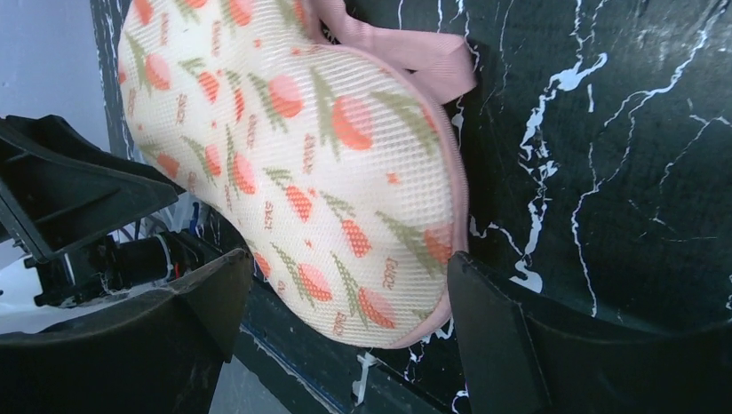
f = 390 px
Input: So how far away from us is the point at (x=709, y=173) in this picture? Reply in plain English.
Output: The distance between the lens and the point at (x=709, y=173) is 0.14 metres.
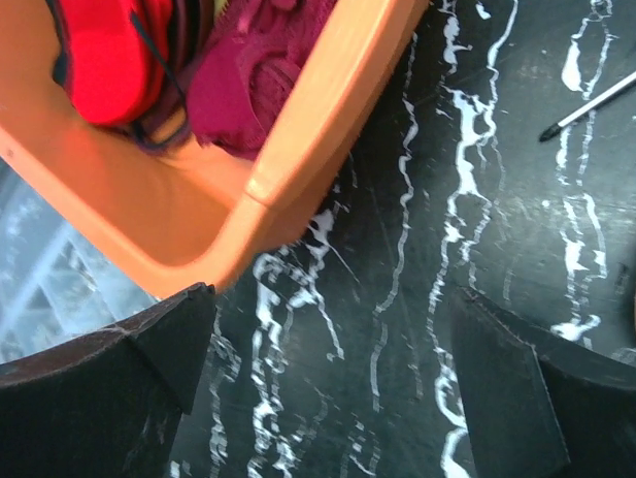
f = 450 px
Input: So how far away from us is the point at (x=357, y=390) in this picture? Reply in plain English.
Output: The distance between the lens and the point at (x=357, y=390) is 0.28 metres.
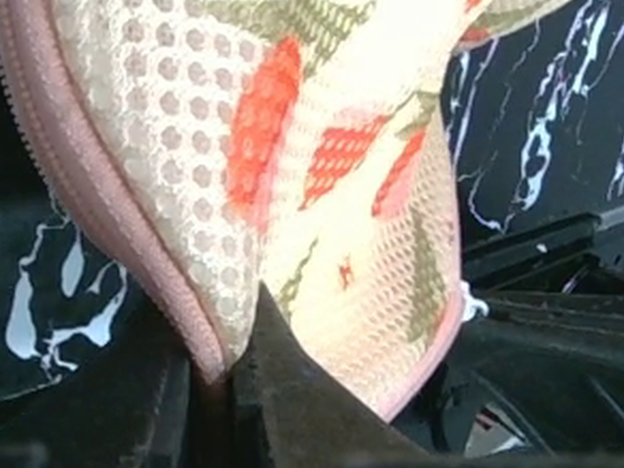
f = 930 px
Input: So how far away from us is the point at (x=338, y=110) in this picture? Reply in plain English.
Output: The distance between the lens and the point at (x=338, y=110) is 0.14 metres.
